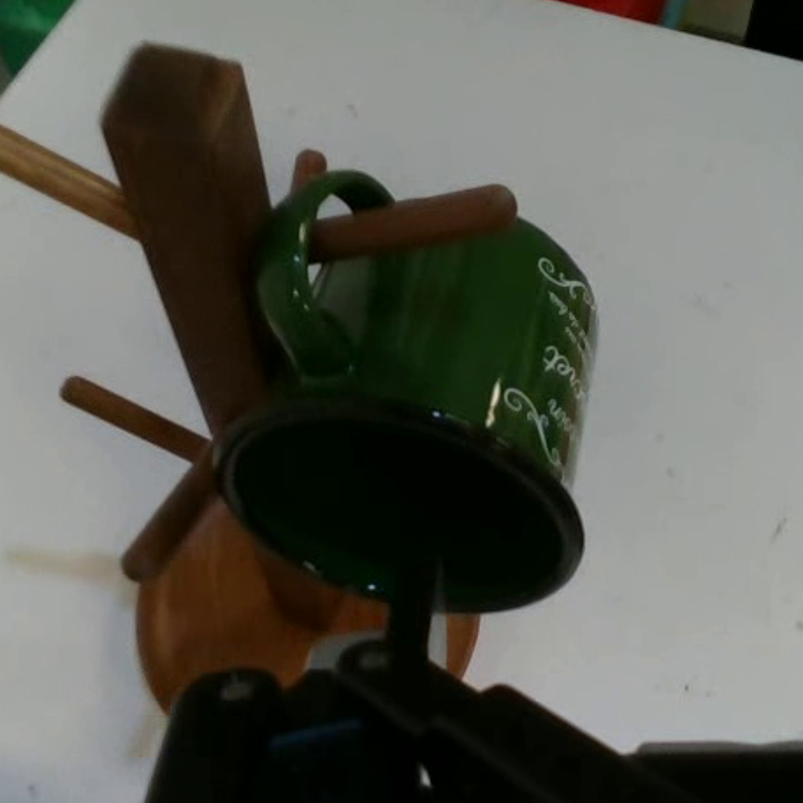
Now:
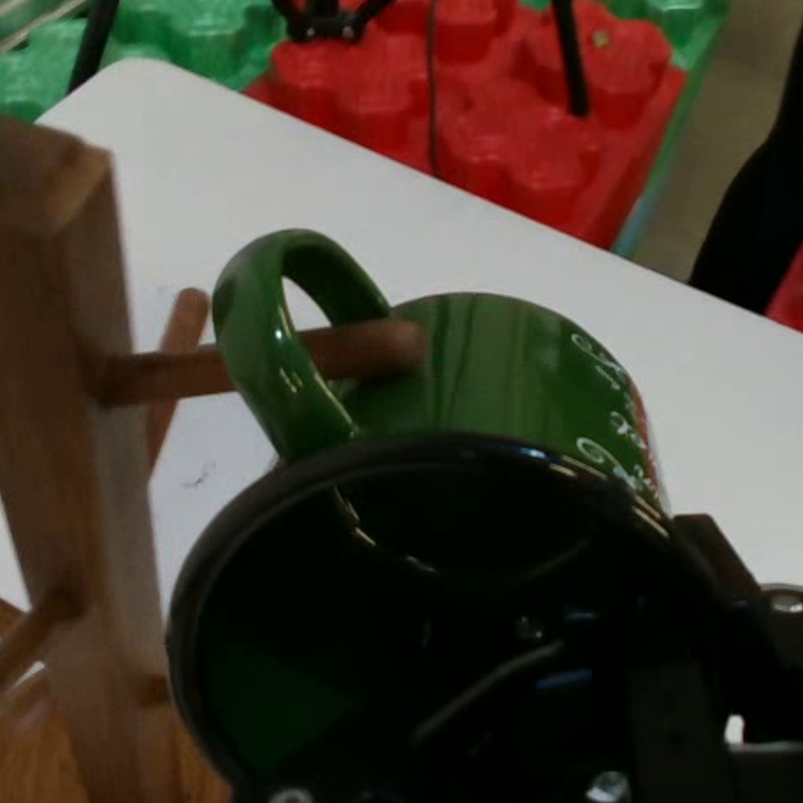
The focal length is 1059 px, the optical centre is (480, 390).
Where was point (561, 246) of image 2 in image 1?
[608, 30]
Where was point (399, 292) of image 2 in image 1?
[456, 105]
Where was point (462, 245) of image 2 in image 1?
[510, 45]
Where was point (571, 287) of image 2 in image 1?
[624, 70]
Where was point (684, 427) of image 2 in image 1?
[751, 194]
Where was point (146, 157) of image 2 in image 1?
[192, 9]
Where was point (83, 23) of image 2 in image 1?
out of view
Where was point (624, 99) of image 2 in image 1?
out of view
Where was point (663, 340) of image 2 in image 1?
[721, 109]
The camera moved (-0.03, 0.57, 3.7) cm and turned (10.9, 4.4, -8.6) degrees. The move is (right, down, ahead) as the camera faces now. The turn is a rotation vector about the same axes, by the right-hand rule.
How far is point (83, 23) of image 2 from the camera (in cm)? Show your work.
Match in image 1: out of view, so can't triangulate
Depth ≈ 82.6 cm
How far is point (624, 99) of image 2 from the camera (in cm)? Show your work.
Match in image 1: out of view, so can't triangulate
Depth ≈ 88.7 cm
